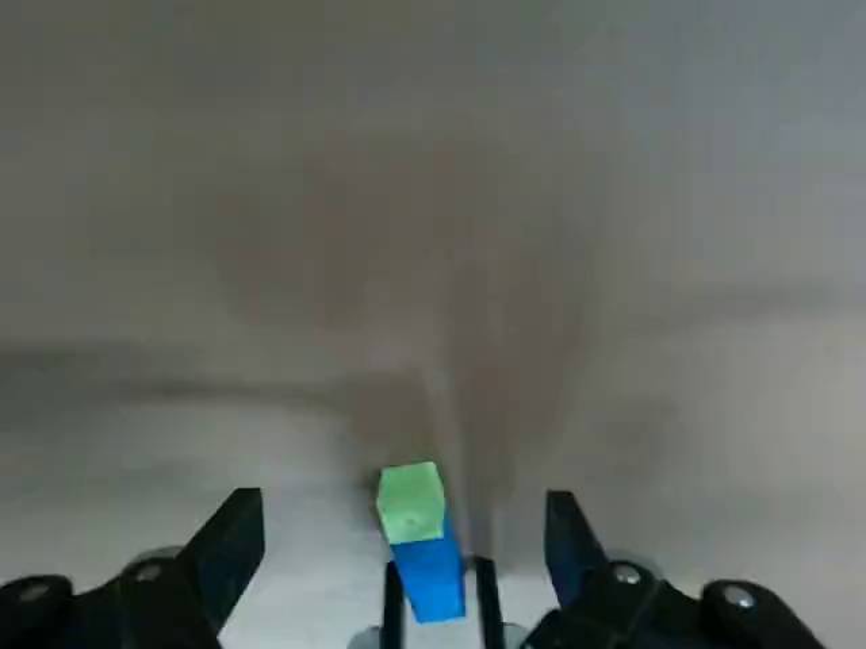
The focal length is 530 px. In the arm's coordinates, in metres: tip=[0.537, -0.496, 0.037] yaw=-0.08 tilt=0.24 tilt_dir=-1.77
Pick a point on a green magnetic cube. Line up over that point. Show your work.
Green magnetic cube: pixel (410, 500)
Spot straight below the gripper: (416, 439)
Error right in the image ≈ -0.001 m
Error up in the image ≈ -0.010 m
Image right, in the arm's axes = (cos(yaw), sin(yaw)) = (cos(-0.08), sin(-0.08)) = (0.997, -0.080)
Image up, in the arm's axes = (-sin(yaw), cos(yaw)) = (0.080, 0.997)
Move = error right × image right + error up × image up = -0.001 × (0.997, -0.080) + (-0.010) × (0.080, 0.997) = (-0.002, -0.010) m
Target = tip + move = (0.537, -0.496) + (-0.002, -0.010) = (0.535, -0.506) m
Distance to move = √((-0.002)² + (-0.010)²) = 0.010 m
Lined up before the move (within 0.02 m)? 0.010 < 0.02, so yes
